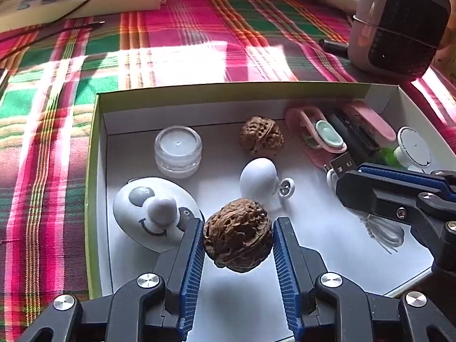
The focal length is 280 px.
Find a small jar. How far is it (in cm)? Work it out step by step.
Location: (178, 145)
Endpoints: (178, 126), (178, 178)
Size in the image = 178 − 126 = 52 px
True size ≈ 3.0 cm
Distance from the camera = focal length × true size ÷ size in the image = 280 × 3.0 ÷ 52 = 16.2 cm
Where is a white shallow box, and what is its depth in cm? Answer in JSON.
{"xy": [239, 315], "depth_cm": 11.7}
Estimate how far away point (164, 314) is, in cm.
6.9
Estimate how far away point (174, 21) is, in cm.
30.4
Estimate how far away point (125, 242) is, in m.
0.129
